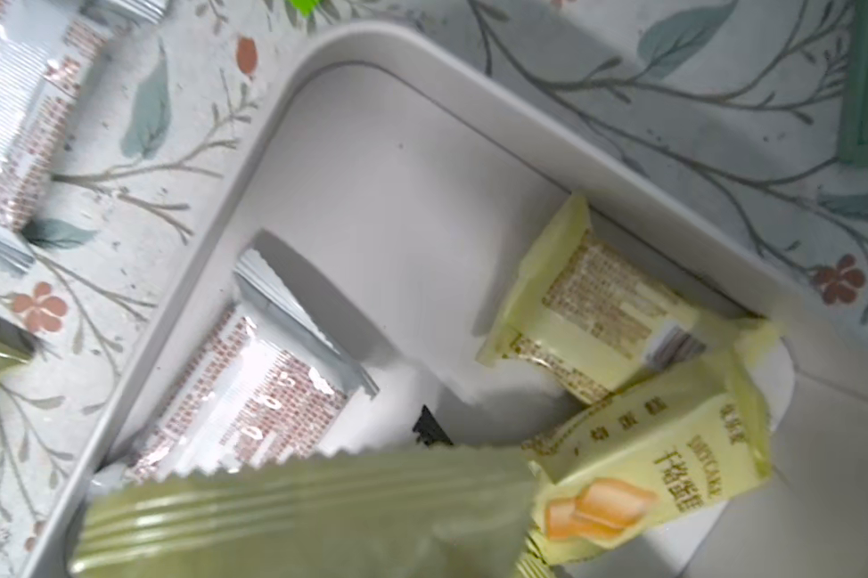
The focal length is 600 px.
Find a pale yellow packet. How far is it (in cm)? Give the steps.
Location: (660, 452)
Endpoints: (617, 393), (671, 520)
Apparent size = sqrt((671 - 617)^2 + (520 - 393)^2) = 138 px
Actual size ≈ 4.0 cm
Distance from the camera = focal length * actual size / apparent size = 600 * 4.0 / 138 = 17.4 cm
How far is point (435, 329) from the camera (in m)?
0.19
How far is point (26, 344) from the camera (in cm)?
18.6
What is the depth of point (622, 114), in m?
0.18
